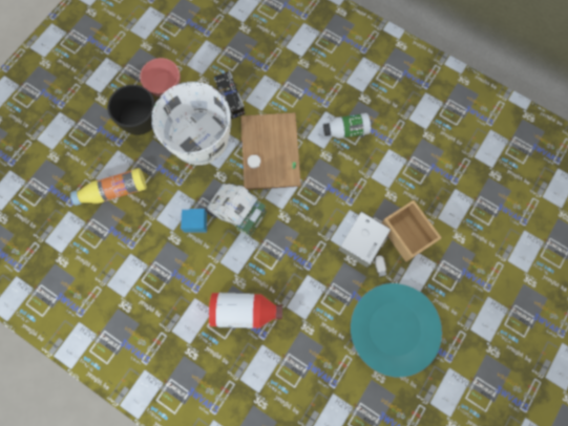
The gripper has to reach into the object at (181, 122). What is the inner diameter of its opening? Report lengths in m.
0.160
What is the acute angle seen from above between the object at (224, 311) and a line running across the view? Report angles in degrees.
2
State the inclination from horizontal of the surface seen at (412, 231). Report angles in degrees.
0
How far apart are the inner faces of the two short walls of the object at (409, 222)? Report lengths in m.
0.089
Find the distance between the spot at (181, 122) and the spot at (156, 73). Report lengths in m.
0.143
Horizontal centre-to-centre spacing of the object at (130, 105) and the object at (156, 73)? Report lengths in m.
0.102
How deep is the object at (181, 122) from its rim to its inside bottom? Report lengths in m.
0.112
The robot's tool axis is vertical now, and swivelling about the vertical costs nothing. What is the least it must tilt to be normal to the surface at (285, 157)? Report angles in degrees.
0
